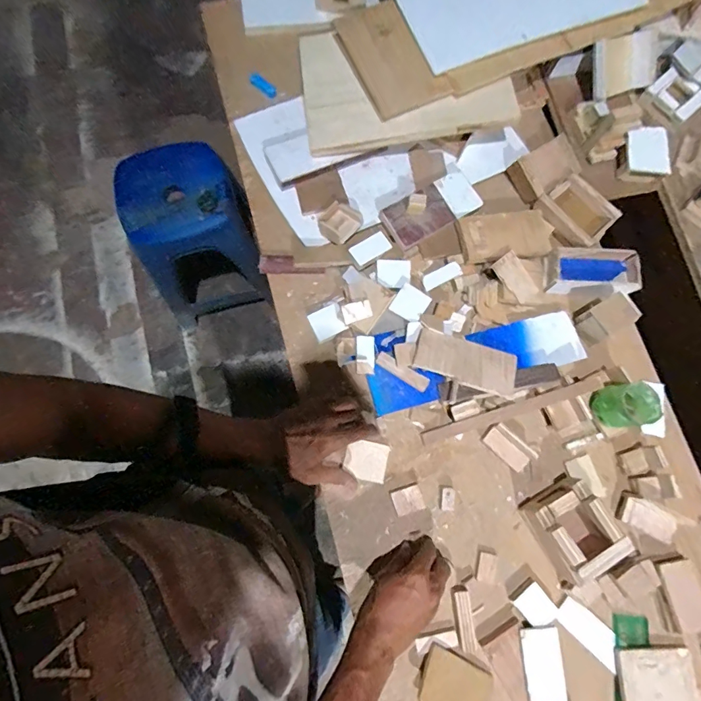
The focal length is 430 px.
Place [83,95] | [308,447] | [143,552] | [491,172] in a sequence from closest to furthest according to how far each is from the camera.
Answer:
[143,552]
[308,447]
[491,172]
[83,95]

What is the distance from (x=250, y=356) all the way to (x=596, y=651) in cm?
108.4

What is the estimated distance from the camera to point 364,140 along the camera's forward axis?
2.115 ft

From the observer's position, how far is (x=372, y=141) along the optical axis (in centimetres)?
64.6

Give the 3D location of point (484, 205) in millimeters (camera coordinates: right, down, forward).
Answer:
(214, -231, 688)

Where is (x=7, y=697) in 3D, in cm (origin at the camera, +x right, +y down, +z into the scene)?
(-13.0, 13.2, 16.4)

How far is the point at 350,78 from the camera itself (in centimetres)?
65.7

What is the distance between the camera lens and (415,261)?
0.660 meters

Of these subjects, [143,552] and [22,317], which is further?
[22,317]

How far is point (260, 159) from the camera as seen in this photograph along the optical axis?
652 mm

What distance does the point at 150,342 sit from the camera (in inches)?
52.90

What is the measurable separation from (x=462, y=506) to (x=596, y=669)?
0.256 m

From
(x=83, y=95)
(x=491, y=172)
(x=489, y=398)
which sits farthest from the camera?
(x=83, y=95)

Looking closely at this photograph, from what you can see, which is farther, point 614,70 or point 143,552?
point 614,70

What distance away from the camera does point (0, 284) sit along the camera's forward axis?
1.339 m

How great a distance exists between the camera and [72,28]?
1171 millimetres

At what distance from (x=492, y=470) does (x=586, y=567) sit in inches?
5.99

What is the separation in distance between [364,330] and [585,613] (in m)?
0.478

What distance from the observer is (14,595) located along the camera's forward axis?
0.183 meters

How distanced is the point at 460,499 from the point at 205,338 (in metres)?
0.995

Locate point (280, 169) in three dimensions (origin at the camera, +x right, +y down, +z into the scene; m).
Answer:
(-0.104, -0.272, 0.647)

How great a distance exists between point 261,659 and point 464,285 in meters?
0.517
